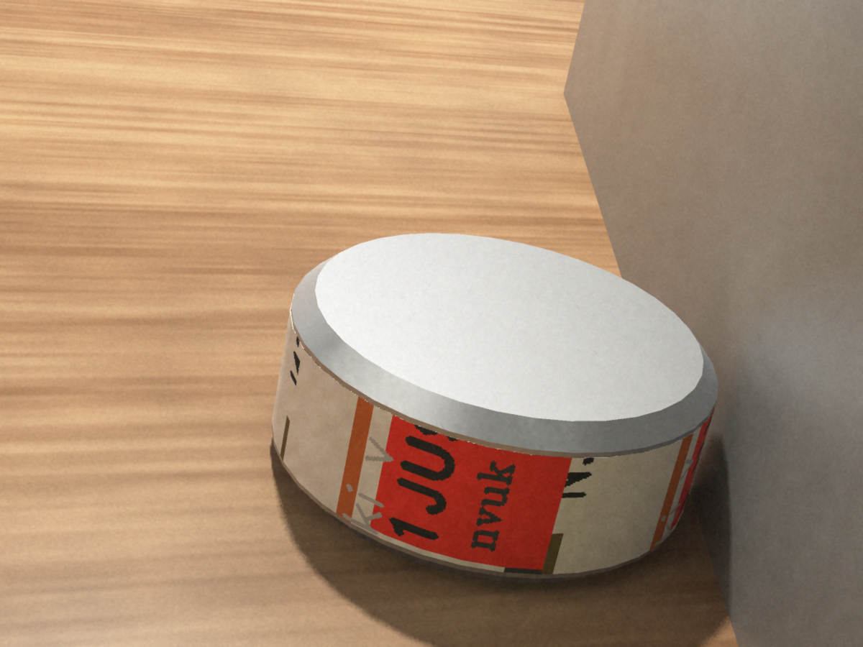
**Question:** Find the distance between point (x=267, y=373) and the camera.
**Answer:** 0.343 meters

**Question:** What's the distance to the can at (x=490, y=406) from the camera position?
**Answer:** 0.275 meters

**Question:** Along the viewing direction, how far away is point (x=485, y=404)?
**Answer:** 0.276 meters

**Question:** What distance separates point (x=402, y=530) from the camera?
**Answer:** 0.284 meters

**Question:** From the camera, how far is point (x=841, y=197)?
**Answer:** 0.269 meters

**Question:** What's the camera depth reading for point (x=497, y=406)?
**Answer:** 0.276 meters

